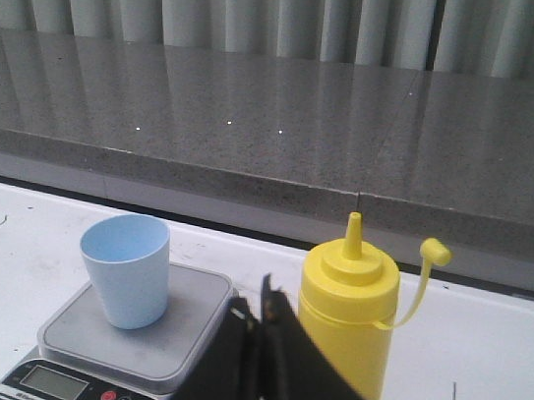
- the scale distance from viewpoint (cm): 40
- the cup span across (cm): 7
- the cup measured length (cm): 10
